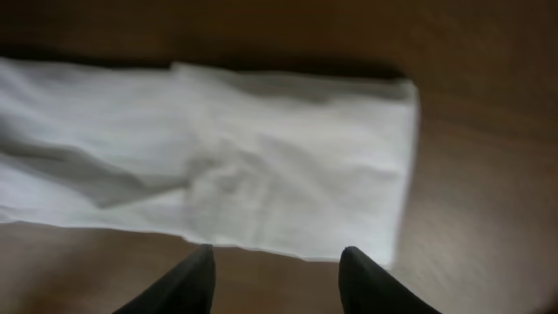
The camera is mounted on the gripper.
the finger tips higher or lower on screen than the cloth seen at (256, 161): lower
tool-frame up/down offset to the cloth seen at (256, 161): down 0.034 m
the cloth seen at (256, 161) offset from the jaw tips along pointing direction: 0.147 m
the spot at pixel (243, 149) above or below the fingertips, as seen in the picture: above
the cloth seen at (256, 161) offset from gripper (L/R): left 0.018 m
